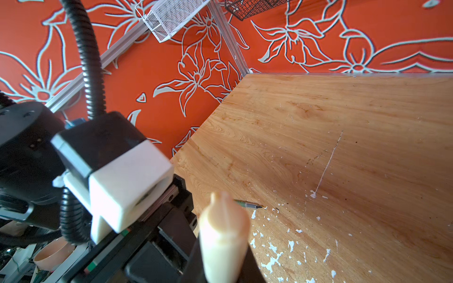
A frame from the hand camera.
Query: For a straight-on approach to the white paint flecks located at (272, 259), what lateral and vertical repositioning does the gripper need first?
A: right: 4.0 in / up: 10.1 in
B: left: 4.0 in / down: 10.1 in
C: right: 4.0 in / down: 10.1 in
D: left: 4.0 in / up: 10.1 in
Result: C
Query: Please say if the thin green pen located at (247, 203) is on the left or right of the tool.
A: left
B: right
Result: B
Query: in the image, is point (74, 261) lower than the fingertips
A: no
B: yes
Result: B
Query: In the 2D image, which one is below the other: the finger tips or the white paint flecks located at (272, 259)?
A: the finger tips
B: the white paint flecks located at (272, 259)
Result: B
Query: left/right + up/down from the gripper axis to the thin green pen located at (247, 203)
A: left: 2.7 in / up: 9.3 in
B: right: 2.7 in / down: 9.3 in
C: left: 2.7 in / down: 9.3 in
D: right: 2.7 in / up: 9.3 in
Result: B
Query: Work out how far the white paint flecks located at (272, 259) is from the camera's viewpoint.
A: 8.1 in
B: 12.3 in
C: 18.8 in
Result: B
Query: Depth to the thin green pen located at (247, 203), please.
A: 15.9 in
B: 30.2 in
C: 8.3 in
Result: A
